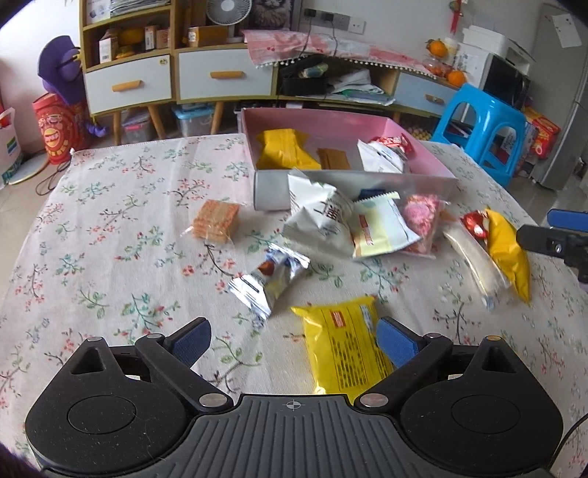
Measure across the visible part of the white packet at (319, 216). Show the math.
Physical size: about 5.5 cm
Edge pixels: (309, 246), (330, 185)
Apparent size = sqrt((330 - 309)^2 + (246 - 185)^2) = 65 px
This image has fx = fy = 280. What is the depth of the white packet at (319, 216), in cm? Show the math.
Depth = focal length * physical size / apparent size = 280 * 5.5 / 65 = 23.7 cm
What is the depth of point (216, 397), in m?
0.061
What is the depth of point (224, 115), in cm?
105.6
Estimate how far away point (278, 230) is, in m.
0.268
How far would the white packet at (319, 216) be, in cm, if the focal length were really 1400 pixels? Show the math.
Depth = focal length * physical size / apparent size = 1400 * 5.5 / 65 = 118.5 cm
